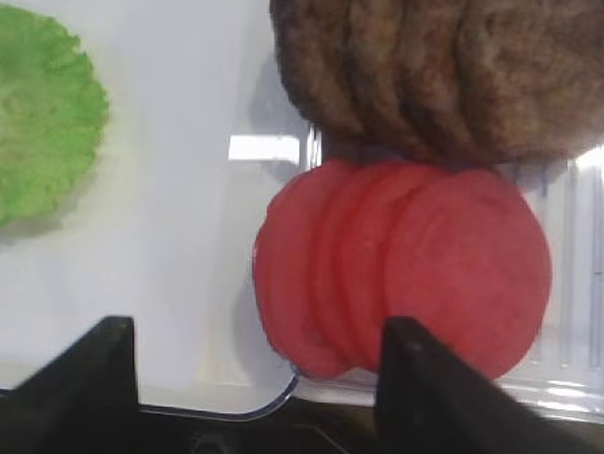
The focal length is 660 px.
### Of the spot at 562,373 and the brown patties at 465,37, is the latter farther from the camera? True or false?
False.

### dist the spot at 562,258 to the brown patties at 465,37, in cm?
10.6 cm.

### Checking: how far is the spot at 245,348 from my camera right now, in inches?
11.5 in.

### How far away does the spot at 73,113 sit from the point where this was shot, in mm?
305 mm.

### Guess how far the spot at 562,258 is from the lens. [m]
0.282 m.

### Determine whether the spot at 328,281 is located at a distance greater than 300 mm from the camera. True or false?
False.

